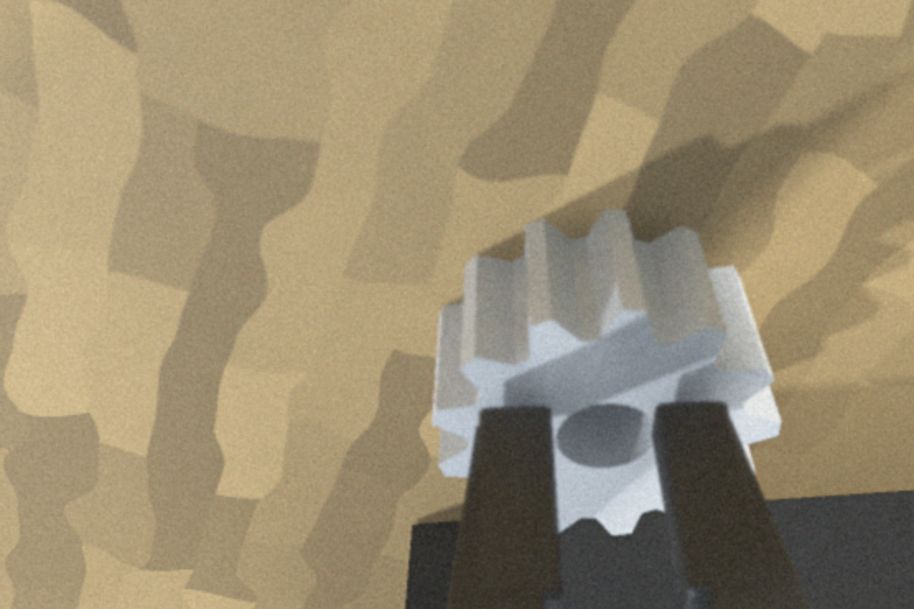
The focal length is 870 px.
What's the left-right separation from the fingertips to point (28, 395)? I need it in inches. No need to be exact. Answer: Looks like 3 in left.
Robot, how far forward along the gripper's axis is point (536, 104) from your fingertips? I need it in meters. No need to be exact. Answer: 0.02 m in the pointing direction.
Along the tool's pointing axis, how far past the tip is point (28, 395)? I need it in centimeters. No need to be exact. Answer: That'd be 2 cm.
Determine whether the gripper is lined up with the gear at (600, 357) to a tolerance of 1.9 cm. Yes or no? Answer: Yes
